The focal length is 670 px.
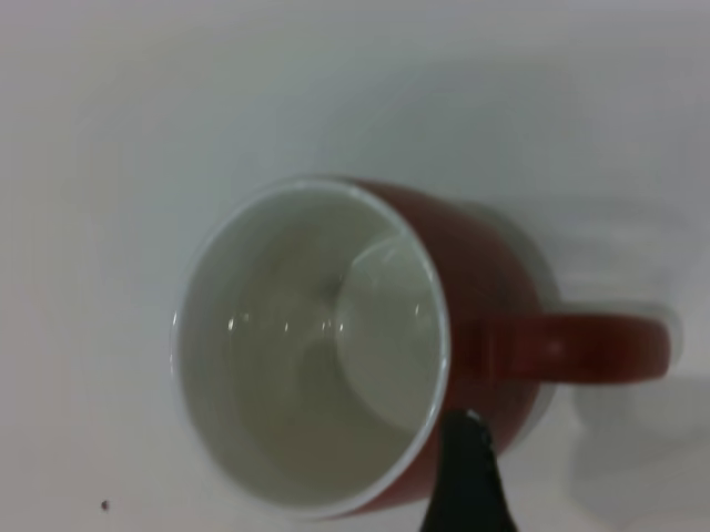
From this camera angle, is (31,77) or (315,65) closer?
(315,65)

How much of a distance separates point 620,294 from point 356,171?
99mm

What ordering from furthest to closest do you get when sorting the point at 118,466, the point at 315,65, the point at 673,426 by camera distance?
the point at 118,466 → the point at 315,65 → the point at 673,426

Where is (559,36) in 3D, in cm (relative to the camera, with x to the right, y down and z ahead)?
(6.7, -7.5, 21.6)

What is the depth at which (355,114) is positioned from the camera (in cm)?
24.7

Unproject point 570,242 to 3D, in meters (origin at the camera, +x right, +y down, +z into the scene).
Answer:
(0.070, -0.009, 0.213)

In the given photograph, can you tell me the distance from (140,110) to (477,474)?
24.3 cm

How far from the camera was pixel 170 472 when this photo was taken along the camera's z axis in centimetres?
27.9

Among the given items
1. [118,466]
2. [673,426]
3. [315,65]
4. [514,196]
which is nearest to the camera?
[673,426]

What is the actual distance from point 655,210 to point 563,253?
0.03 metres

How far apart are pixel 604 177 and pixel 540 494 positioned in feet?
0.33

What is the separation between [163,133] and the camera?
28.6 cm

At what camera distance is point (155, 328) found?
283mm

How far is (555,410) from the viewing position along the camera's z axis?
0.21 metres

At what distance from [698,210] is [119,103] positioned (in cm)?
23.2

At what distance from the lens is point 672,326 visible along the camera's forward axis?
199mm

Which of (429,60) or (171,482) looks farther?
(171,482)

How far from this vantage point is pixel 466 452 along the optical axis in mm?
105

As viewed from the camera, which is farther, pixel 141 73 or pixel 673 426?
pixel 141 73

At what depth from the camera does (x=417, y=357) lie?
0.23 m

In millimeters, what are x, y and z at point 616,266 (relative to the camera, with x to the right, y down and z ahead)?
(81, -2, 207)

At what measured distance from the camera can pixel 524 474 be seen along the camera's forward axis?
0.710 ft

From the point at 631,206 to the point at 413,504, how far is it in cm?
12.0
